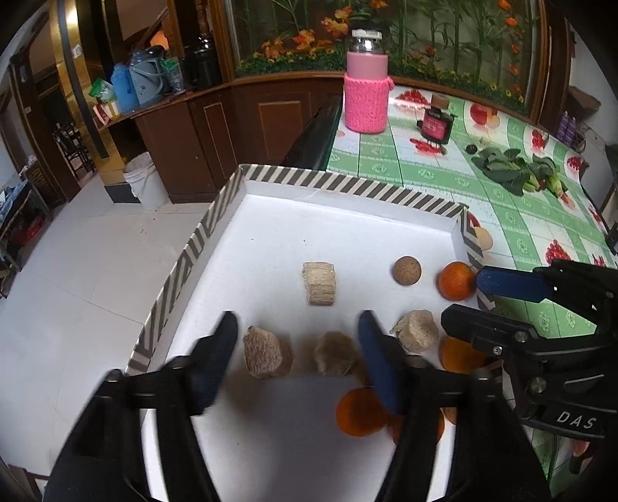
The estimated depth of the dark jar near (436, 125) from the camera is 32 centimeters.
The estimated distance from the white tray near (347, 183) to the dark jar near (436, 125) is 28 centimeters.
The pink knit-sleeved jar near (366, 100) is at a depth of 31 centimeters.
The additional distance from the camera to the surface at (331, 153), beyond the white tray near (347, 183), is 10 centimeters.
